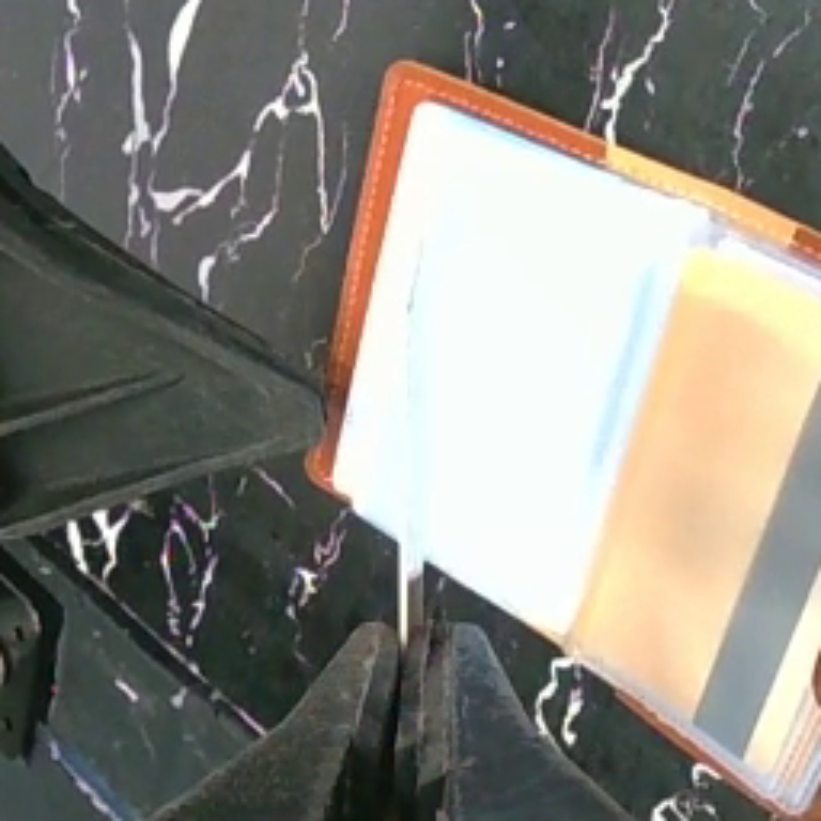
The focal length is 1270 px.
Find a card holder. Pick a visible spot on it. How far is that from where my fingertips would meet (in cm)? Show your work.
Where the fingertips would meet: pixel (408, 645), depth ≈ 14.9 cm
Card holder: pixel (591, 347), depth ≈ 24.9 cm
Forward = object depth - fingertip depth = 24.9 - 14.9 = 10.0 cm
Right of the fingertips ≈ 3.1 cm
Down from the fingertips ≈ -4.7 cm
Distance = √(forward² + right² + down²) = √(10.0² + 3.1² + (-4.7)²) = 11.5 cm
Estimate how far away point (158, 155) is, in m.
0.338
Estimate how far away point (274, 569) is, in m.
0.342
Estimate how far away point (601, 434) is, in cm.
25.1
